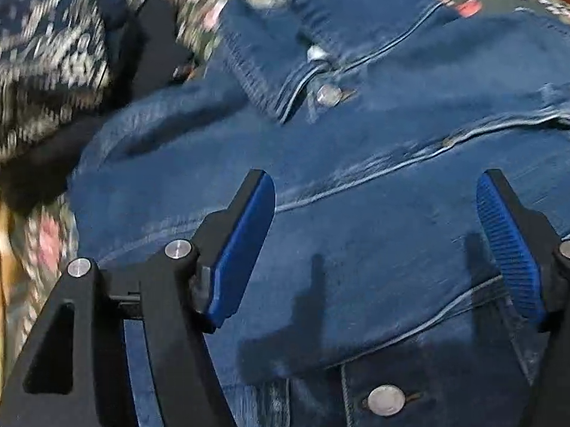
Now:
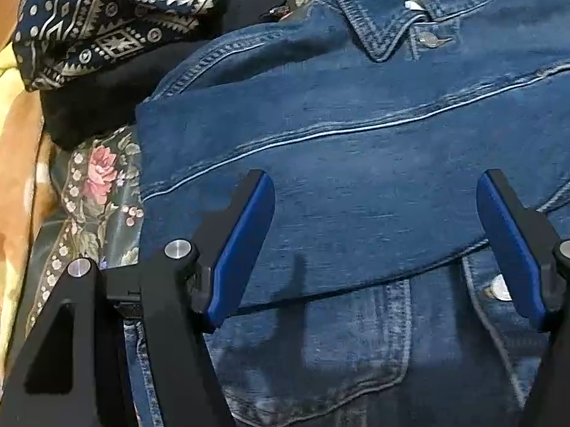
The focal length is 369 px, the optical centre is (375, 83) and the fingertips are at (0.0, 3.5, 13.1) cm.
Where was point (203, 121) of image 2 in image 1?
[121, 196]
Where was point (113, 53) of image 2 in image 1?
[34, 136]
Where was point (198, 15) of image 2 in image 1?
[101, 89]
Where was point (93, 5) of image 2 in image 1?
[4, 95]
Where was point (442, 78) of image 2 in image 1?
[337, 148]
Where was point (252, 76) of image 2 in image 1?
[158, 148]
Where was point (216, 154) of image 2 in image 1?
[134, 232]
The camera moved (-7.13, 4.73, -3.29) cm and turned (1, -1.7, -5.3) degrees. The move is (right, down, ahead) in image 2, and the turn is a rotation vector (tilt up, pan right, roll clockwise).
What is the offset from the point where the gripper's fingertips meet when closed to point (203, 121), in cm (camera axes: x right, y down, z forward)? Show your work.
Same point in image 1: (121, 196)
Lens distortion: too large to triangulate
Estimated depth ≈ 27.3 cm
Right of the camera ≈ -13.9 cm
Down from the camera ≈ 3.1 cm
From the fingertips = (right, down, depth) - fingertips = (-13.9, 3.1, 27.3) - (0.0, 3.5, 13.1) = (-13.9, -0.4, 14.2) cm
If I closed now, would that point be between the fingertips? no
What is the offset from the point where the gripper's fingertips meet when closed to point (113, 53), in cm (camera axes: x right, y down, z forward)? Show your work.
Same point in image 1: (34, 136)
Lens distortion: too large to triangulate
Estimated depth ≈ 25.7 cm
Right of the camera ≈ -22.5 cm
Down from the camera ≈ -2.5 cm
From the fingertips = (right, down, depth) - fingertips = (-22.5, -2.5, 25.7) - (0.0, 3.5, 13.1) = (-22.5, -6.0, 12.6) cm
If I closed now, would that point be between the fingertips? no
